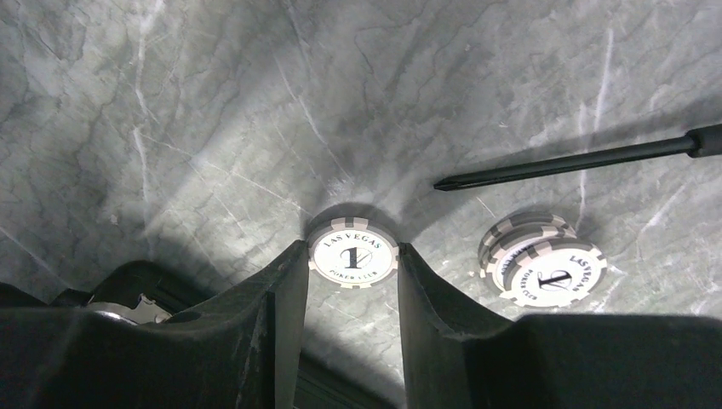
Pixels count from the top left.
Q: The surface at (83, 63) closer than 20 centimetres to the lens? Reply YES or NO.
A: YES.
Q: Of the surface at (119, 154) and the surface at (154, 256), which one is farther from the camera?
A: surface at (154, 256)
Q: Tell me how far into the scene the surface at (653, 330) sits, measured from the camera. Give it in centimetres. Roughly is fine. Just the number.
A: 3
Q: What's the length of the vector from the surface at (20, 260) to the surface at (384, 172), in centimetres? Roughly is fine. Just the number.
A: 17
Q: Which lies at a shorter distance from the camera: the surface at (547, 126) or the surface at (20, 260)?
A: surface at (547, 126)
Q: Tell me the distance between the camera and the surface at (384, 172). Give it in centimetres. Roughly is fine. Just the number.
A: 13
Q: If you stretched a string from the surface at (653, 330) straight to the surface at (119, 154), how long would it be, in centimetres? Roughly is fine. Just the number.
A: 15
